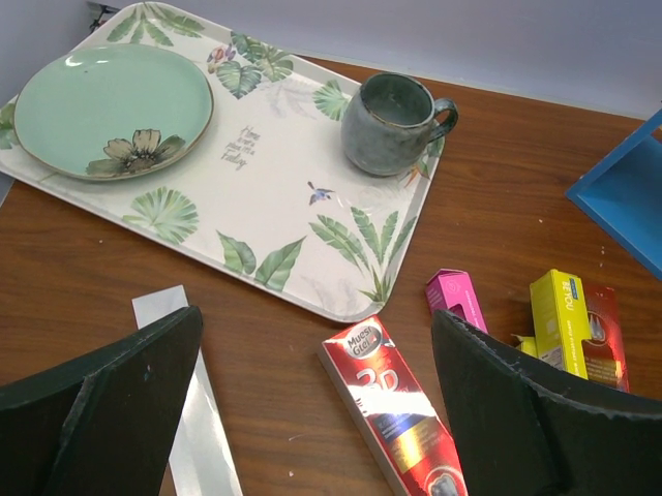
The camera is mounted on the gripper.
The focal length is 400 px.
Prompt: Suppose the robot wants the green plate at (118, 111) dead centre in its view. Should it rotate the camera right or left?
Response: Left.

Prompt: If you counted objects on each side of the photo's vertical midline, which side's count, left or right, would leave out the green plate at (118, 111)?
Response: Right.

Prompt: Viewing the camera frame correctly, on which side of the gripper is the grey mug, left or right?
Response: Right.

